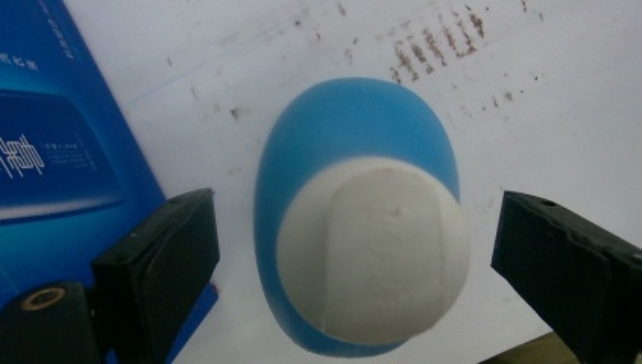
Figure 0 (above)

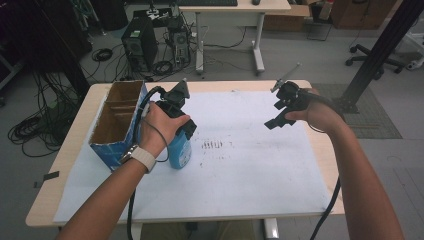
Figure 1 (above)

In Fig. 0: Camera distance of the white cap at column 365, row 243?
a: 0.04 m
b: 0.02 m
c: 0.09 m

a

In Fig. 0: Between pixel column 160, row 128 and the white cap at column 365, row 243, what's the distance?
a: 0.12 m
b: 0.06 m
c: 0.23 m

c

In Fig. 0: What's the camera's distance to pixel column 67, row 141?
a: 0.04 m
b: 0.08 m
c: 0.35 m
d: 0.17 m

d

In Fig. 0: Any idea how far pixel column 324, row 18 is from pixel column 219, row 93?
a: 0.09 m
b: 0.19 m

a

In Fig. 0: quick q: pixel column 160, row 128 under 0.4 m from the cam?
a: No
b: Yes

b

